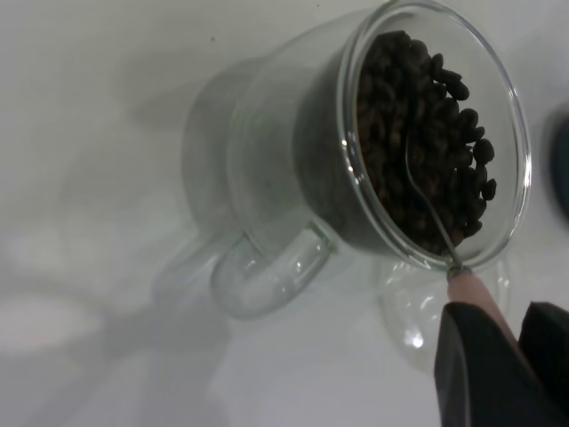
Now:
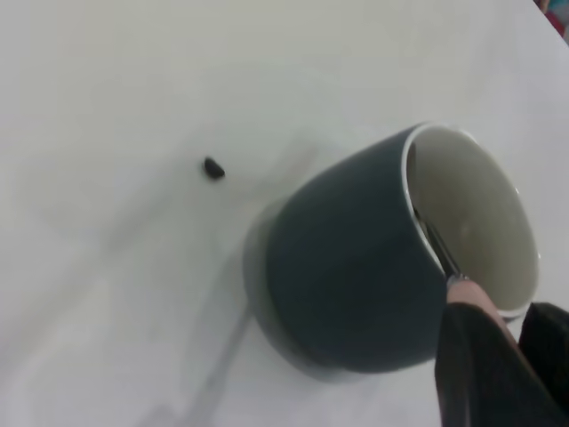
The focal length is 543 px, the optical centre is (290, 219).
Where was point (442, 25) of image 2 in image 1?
out of view
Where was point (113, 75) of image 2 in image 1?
out of view
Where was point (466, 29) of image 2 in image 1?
out of view
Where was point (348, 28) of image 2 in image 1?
out of view
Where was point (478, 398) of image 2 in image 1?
on the gripper
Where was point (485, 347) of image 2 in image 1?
on the gripper
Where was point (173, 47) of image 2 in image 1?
out of view
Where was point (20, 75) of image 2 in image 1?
out of view
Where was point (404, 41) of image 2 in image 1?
out of view
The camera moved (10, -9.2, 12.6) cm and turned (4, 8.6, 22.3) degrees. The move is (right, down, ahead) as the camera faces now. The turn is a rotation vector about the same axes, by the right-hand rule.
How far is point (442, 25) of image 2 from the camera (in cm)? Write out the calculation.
Same point in image 1: out of view, so can't triangulate
Estimated depth ≈ 48.6 cm
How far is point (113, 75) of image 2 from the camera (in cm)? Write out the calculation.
Same point in image 1: out of view, so can't triangulate
Estimated depth ≈ 25.0 cm
